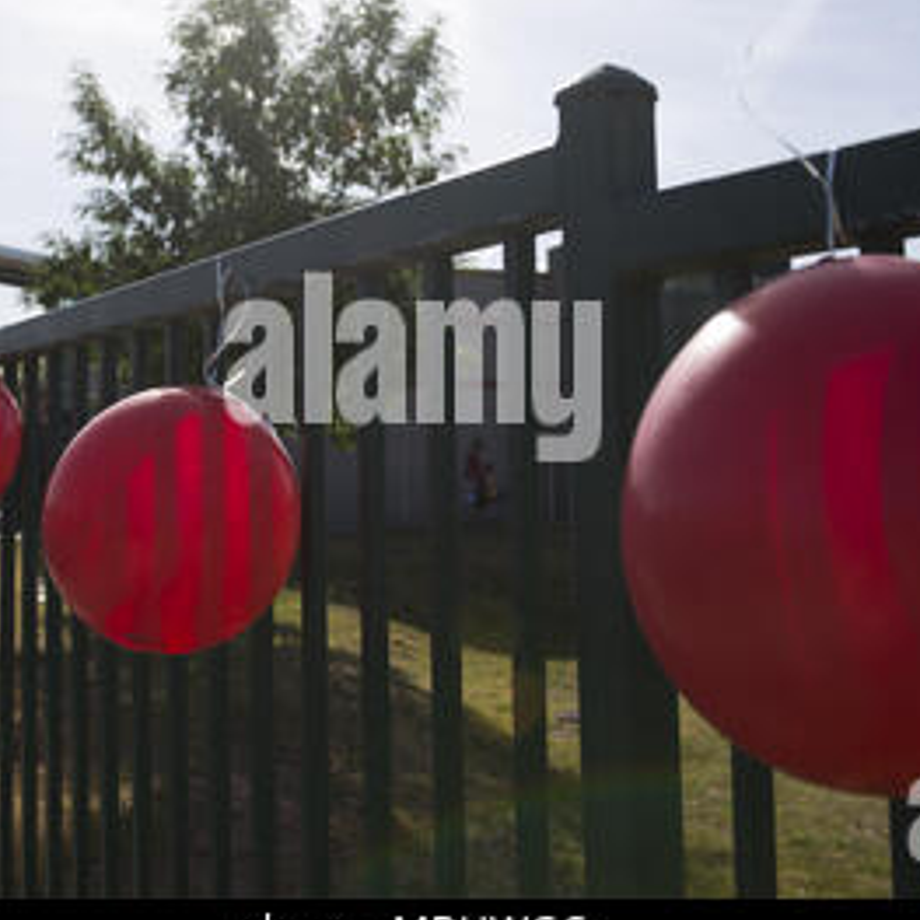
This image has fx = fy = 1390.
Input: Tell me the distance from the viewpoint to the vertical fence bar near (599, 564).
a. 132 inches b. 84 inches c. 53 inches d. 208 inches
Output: c.
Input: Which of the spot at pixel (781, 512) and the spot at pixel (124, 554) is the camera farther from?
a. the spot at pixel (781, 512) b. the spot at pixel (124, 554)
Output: b.
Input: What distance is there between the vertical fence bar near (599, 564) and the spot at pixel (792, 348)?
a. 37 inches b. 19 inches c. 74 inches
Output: b.
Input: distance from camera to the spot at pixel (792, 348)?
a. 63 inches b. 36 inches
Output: b.
